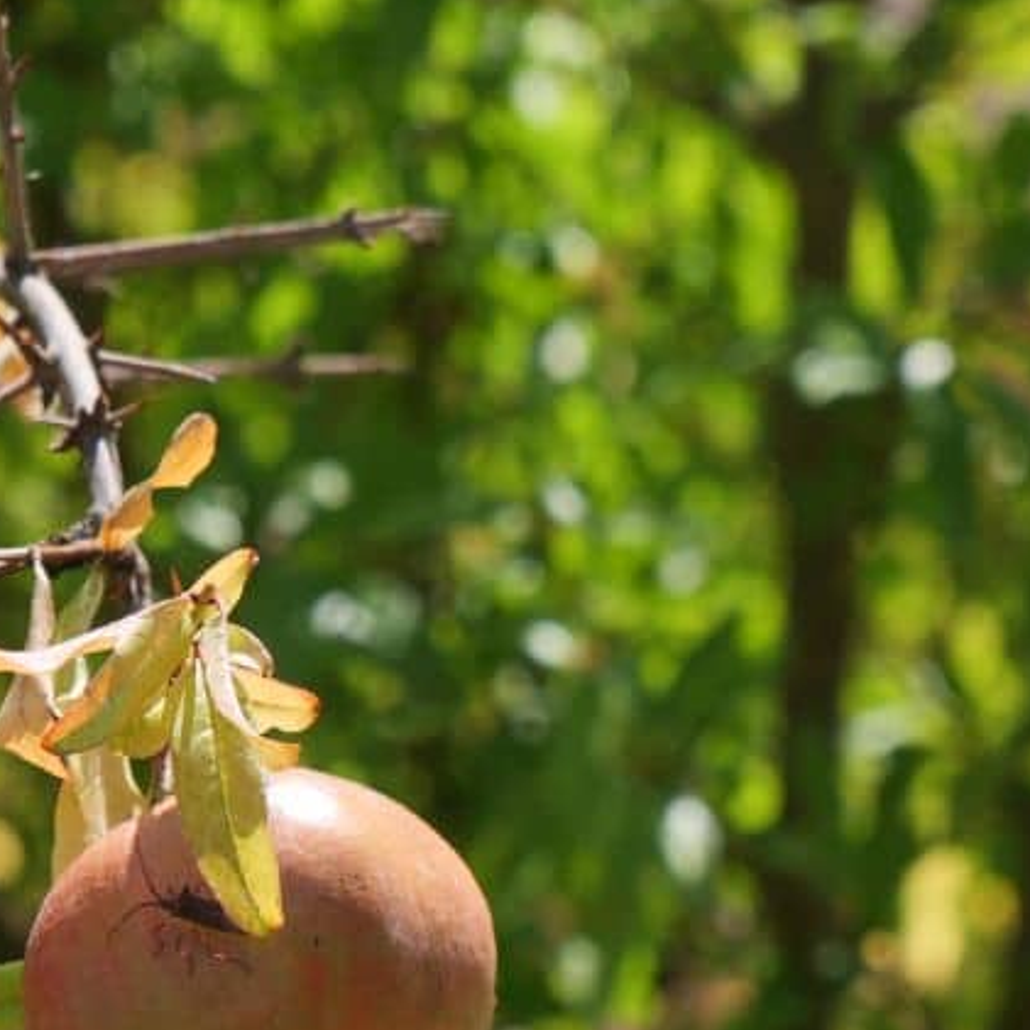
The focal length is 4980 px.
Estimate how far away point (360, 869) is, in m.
0.748
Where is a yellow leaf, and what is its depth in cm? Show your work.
Pixel: (228, 813)
Edges: (196, 671), (260, 935)
Span in pixels = √((260 − 196)² + (935 − 671)²) = 272 px
Real span ≈ 3.9 cm
Distance = focal length × real span ÷ span in pixels = 4980 × 3.9 ÷ 272 = 71.4 cm
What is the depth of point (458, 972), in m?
0.760
